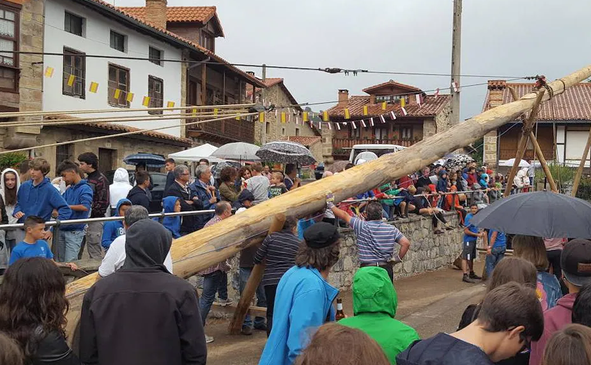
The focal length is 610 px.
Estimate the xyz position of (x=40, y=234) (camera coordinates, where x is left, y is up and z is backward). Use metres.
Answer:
(2.26, -0.47, -5.47)

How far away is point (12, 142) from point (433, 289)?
1259cm

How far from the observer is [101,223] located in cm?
690

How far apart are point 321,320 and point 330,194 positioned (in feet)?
7.43

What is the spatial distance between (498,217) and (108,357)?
334 centimetres

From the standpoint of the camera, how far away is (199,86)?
29096 mm

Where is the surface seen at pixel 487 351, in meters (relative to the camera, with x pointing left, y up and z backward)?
(-0.80, -0.70, -2.52)

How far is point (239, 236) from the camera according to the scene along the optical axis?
515cm

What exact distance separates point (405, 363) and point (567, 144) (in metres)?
30.7

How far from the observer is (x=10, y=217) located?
24.2 feet

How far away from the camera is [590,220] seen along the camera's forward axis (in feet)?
16.3

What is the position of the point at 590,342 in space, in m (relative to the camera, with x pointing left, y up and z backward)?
(-1.00, -0.54, -2.05)

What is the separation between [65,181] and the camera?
311 inches

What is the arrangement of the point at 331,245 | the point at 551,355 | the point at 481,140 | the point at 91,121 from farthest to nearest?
the point at 481,140 → the point at 91,121 → the point at 331,245 → the point at 551,355

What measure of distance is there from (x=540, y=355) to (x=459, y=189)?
1258 centimetres

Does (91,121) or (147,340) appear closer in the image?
(147,340)

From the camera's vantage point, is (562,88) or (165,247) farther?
(562,88)

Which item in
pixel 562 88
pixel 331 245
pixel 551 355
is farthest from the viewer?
pixel 562 88

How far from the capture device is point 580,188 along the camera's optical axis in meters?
23.8

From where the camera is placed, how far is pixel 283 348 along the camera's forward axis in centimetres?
362

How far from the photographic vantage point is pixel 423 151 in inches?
264

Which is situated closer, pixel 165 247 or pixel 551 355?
pixel 551 355

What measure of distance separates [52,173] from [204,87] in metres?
9.57
